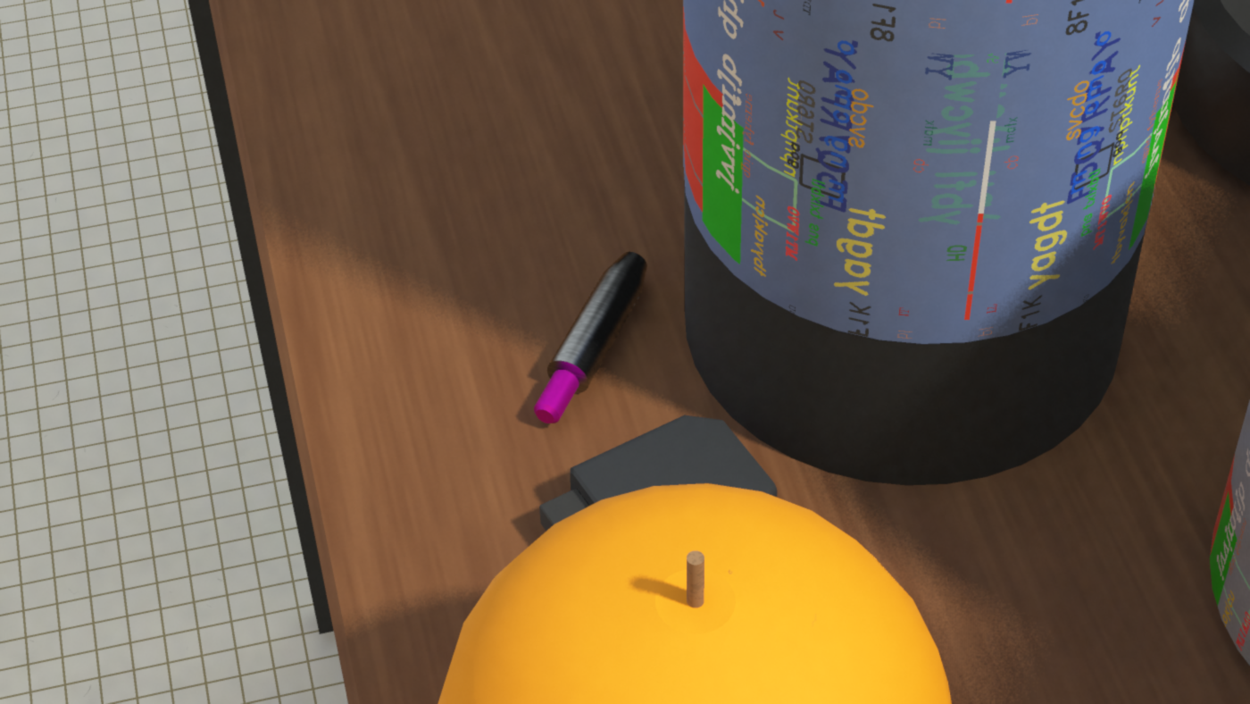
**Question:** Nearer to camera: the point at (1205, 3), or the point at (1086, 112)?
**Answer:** point at (1086, 112)

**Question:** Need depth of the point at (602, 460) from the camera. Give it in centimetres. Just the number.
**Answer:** 42.3

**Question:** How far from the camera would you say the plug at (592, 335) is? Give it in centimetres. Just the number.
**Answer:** 44.8

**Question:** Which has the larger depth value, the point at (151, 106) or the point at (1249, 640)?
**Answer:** point at (151, 106)

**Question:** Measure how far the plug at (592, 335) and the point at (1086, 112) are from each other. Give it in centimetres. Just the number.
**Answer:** 11.9

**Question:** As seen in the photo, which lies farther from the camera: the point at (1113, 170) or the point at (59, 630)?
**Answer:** point at (59, 630)

